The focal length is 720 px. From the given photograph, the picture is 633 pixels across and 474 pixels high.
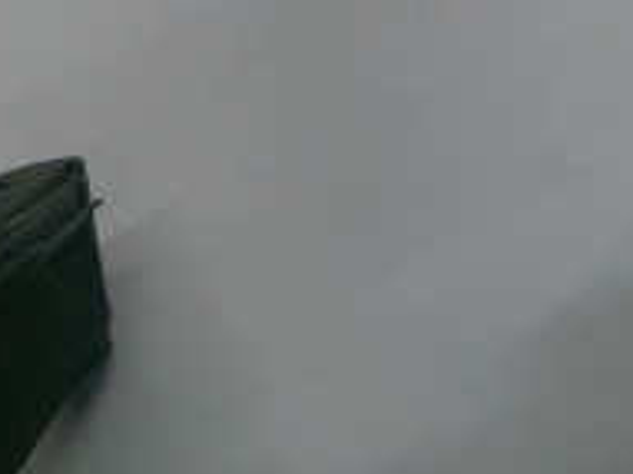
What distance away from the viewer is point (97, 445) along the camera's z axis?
0.122 metres

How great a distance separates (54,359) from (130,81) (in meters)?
0.067

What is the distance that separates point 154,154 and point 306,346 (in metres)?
0.046

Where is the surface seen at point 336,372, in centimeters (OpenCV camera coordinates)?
(0.4, 2.3, 12.3)

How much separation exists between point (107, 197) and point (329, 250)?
0.138 ft

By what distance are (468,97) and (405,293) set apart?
3.8 centimetres

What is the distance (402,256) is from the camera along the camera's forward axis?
0.412 ft

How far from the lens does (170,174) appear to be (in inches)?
5.30

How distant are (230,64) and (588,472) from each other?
9.6 centimetres

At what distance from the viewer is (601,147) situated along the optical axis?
12.6 centimetres

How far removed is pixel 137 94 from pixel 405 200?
0.055 meters

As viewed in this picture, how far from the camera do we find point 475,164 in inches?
5.03

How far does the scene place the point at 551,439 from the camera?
0.380 feet

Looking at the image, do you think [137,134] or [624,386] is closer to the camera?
[624,386]

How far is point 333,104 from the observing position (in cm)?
13.4

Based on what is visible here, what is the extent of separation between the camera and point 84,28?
0.144m

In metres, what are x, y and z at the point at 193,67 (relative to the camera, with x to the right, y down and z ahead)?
(-0.023, -0.032, 0.139)

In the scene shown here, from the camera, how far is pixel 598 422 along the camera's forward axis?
0.379ft

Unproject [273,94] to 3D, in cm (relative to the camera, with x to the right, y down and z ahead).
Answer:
(-0.8, -2.7, 13.6)
